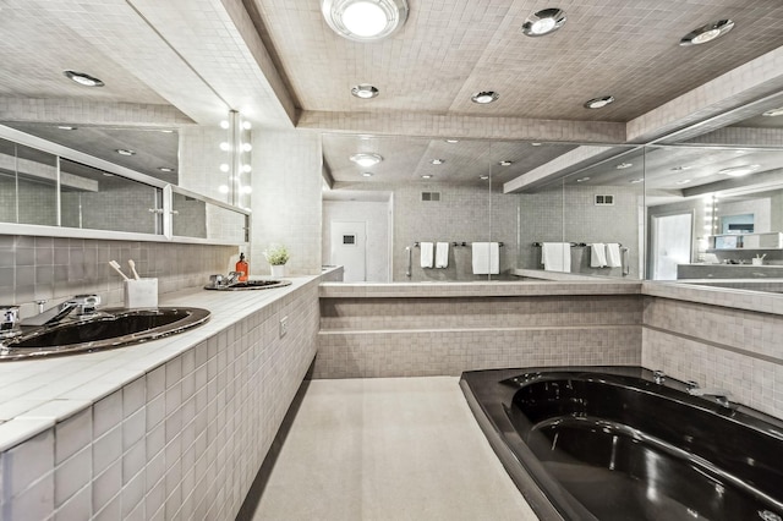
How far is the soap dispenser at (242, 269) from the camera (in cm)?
239.1
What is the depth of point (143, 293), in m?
1.240
